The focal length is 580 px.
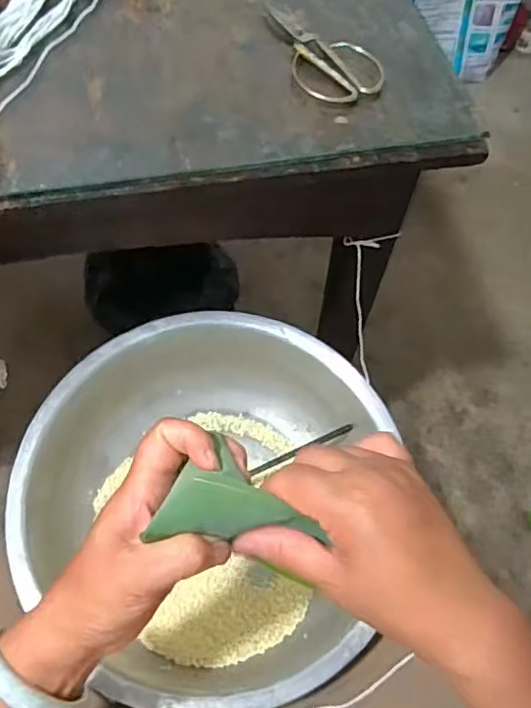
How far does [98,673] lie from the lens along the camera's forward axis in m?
0.462

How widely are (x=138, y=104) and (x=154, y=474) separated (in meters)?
0.311

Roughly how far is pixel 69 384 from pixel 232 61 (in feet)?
1.105

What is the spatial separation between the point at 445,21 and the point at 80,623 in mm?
1739

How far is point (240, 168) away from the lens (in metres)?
0.455

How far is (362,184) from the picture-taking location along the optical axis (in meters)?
0.582

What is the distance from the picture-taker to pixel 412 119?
49.2cm

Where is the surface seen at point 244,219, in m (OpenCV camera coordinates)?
(-0.022, -0.142, 0.611)

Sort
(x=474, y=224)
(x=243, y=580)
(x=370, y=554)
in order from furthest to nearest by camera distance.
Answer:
(x=474, y=224), (x=243, y=580), (x=370, y=554)

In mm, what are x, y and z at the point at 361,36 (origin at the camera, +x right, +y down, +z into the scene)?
(88, -292, 531)

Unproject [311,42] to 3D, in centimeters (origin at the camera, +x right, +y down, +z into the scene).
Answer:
(4.1, -27.5, 51.0)

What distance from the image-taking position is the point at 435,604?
0.923 ft

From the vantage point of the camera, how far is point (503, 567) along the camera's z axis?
1096 mm

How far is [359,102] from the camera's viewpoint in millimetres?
498

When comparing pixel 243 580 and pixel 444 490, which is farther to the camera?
pixel 444 490

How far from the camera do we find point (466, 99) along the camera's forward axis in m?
0.501

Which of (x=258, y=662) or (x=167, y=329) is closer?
(x=258, y=662)

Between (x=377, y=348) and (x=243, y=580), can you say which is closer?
(x=243, y=580)

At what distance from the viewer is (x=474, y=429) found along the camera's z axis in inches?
48.22

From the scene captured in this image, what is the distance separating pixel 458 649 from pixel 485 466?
990 millimetres

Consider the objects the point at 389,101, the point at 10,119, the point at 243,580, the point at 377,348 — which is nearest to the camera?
the point at 10,119

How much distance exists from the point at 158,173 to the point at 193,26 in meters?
0.179

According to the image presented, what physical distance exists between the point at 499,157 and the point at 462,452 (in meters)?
0.937
